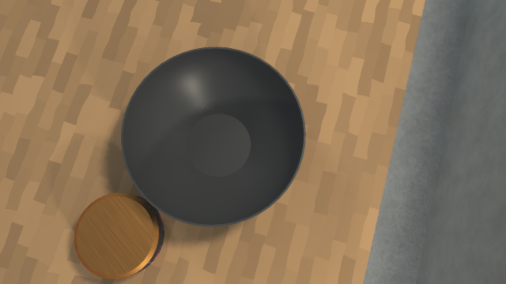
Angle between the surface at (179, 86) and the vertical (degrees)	42 deg
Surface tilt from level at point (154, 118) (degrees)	48 deg
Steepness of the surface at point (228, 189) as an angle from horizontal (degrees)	39 deg
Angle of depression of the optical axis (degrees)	78 deg
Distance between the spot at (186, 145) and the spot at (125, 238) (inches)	4.6 inches
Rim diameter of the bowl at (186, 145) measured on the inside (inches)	6.9 inches
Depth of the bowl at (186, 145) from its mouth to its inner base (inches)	2.4 inches
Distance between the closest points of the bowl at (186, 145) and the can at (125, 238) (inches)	0.8 inches
